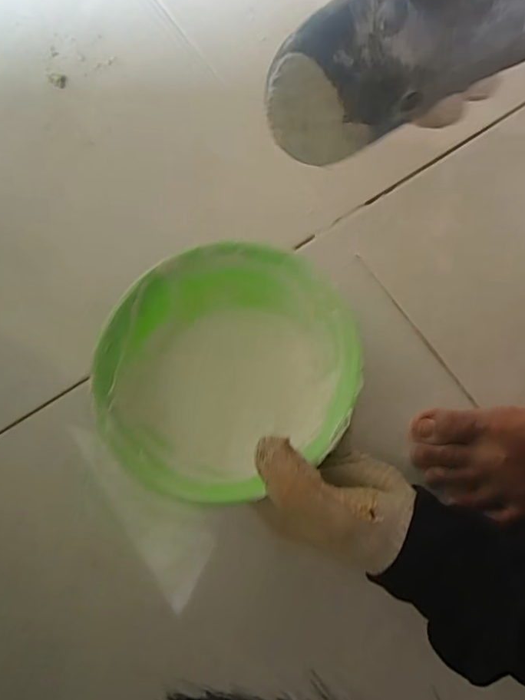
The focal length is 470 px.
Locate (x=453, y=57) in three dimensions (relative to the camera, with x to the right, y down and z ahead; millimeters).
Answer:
(95, -145, 238)

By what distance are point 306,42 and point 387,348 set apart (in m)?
0.240

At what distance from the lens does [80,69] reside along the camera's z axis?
0.470 metres

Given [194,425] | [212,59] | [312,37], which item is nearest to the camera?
[312,37]

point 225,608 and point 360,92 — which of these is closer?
point 360,92

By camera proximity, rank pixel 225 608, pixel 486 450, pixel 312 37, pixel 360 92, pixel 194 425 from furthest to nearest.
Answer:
pixel 225 608
pixel 486 450
pixel 194 425
pixel 360 92
pixel 312 37

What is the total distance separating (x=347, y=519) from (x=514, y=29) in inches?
10.20

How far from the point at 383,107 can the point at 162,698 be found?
1.333 feet

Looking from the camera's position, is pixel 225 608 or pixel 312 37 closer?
pixel 312 37

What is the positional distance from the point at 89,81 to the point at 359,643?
56.7 centimetres

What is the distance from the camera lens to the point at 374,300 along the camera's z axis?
1.336 feet

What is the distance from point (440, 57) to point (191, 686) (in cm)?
42.1

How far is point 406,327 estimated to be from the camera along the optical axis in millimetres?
404

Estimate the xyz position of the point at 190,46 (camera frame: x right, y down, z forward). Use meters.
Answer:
(-0.071, -0.302, 0.477)

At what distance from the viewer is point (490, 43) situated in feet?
0.779

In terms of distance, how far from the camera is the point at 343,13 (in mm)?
205

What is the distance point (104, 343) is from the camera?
0.312 metres

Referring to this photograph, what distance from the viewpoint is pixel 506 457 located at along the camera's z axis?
354 mm

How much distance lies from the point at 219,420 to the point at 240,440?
0.019 meters

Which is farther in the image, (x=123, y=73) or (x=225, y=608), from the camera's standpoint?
(x=123, y=73)

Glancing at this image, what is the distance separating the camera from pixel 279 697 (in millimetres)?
332

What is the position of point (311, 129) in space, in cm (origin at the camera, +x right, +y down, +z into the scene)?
(2.5, -11.3, 24.4)

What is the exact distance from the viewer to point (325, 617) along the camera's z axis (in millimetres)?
398
